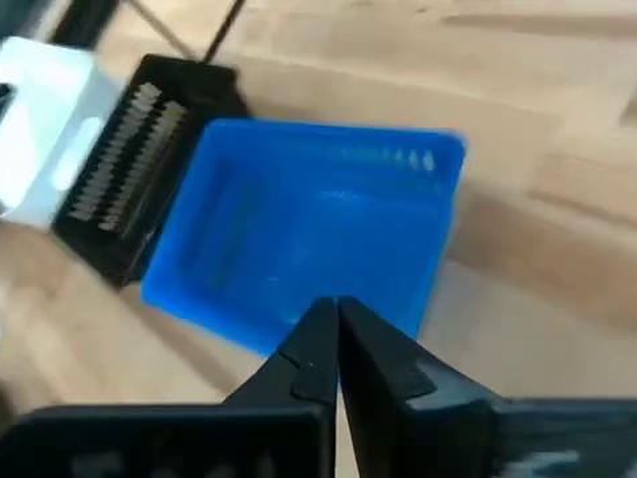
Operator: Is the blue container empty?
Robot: Yes, the blue container looks empty.
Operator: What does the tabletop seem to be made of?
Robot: The tabletop seems to be made of wood.
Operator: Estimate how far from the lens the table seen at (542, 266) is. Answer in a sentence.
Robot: The camera is 21 cm from the table seen at (542, 266).
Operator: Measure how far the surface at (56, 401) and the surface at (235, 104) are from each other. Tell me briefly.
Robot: 27 cm or so.
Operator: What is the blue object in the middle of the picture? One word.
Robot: Tray
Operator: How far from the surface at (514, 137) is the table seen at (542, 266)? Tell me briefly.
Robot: ~7 cm
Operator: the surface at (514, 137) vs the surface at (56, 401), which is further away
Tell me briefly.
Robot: Probably the surface at (56, 401).
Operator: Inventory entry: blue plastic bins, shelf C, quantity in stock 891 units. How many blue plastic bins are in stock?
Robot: 891 units
